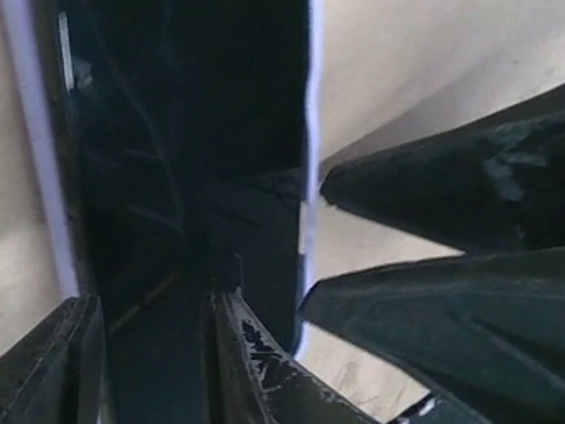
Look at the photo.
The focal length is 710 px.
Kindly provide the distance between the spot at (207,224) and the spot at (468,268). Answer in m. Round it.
0.06
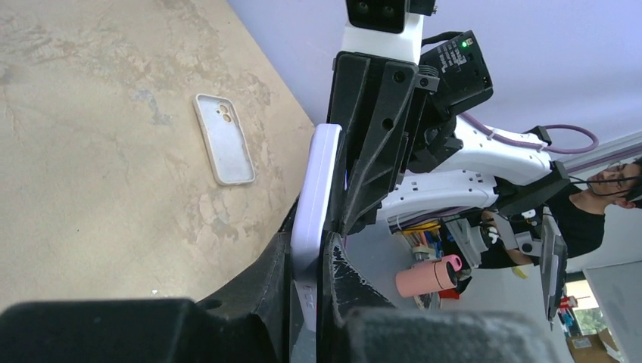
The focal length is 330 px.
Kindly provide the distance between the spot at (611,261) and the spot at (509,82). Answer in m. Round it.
2.99
